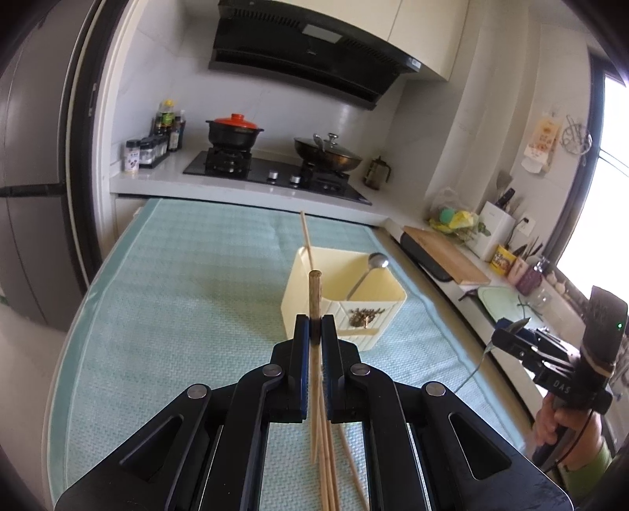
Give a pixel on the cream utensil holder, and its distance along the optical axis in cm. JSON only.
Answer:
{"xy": [379, 315], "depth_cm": 34.0}

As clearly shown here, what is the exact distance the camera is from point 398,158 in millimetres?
1191

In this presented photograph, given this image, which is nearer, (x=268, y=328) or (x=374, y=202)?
(x=268, y=328)

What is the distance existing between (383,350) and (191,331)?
33.1 centimetres

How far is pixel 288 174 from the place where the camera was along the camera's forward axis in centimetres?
100.0

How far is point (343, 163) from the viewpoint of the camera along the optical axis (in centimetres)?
94.8

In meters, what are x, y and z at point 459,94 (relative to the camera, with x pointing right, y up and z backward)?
(0.667, 0.753, -0.760)

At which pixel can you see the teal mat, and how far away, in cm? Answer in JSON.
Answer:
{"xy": [189, 283], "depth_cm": 40.9}

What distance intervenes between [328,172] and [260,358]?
0.86 meters

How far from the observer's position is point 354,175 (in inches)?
54.62

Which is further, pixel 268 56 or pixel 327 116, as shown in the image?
pixel 327 116

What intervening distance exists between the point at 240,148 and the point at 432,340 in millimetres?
928

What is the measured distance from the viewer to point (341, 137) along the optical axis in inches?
48.87

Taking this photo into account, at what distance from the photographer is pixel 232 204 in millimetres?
730

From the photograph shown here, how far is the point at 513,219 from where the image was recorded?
0.80 m

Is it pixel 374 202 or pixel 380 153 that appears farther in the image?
pixel 380 153

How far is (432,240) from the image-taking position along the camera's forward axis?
2.559 feet

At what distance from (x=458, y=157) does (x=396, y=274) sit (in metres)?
0.75

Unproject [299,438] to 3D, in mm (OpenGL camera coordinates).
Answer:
(-17, -223, -244)
